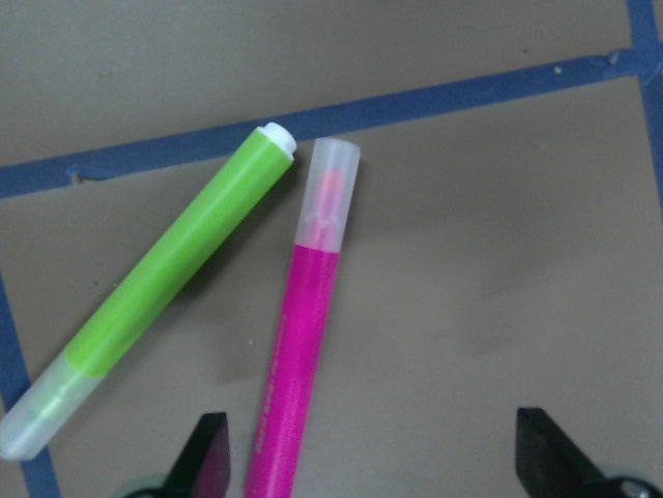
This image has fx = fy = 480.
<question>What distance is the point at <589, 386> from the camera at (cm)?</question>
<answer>17.9</answer>
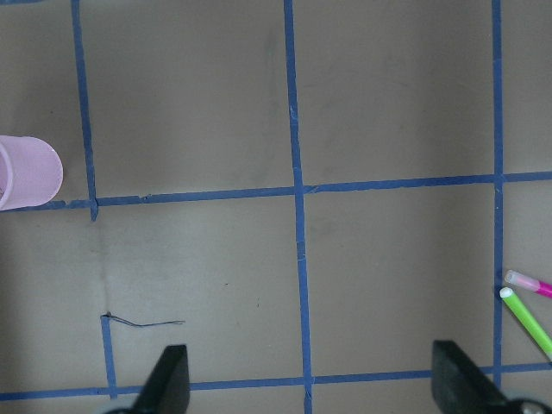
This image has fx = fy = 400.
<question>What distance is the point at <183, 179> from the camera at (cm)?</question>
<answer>47.7</answer>
